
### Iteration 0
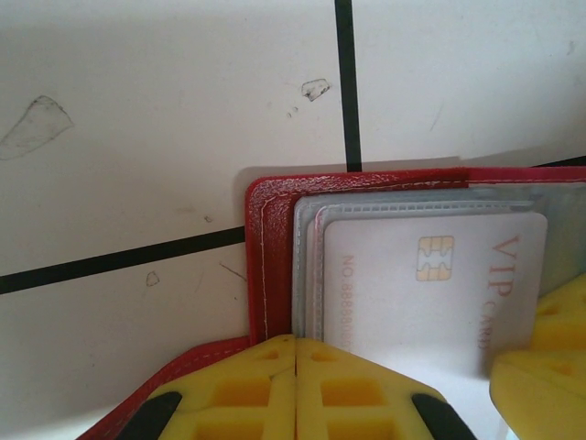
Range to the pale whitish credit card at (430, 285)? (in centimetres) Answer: Approximately 8.9 cm.
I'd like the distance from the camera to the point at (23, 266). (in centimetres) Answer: Approximately 7.5 cm.

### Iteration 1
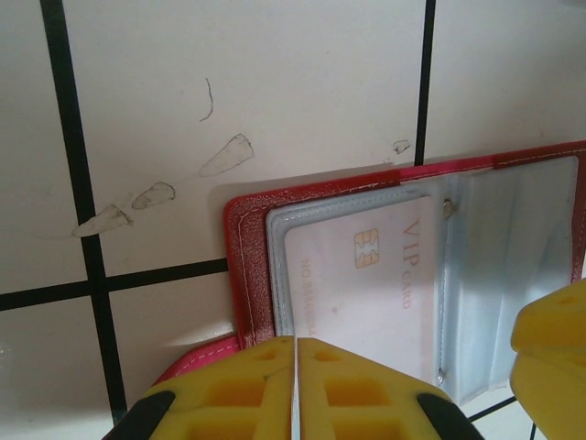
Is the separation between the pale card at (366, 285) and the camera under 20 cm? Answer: Yes.
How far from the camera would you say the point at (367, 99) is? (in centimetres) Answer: Approximately 10.8 cm.
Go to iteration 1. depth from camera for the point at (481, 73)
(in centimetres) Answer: Approximately 12.4 cm.
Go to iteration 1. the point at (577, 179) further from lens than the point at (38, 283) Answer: Yes.
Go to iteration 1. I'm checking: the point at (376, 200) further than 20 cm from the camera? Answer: No.
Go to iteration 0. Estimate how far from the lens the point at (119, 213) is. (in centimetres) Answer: Approximately 7.7 cm.
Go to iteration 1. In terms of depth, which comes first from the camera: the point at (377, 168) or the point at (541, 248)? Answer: The point at (377, 168).
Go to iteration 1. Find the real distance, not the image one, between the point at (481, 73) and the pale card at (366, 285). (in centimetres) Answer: Approximately 8.3 cm.
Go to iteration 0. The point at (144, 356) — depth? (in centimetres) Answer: Approximately 8.8 cm.
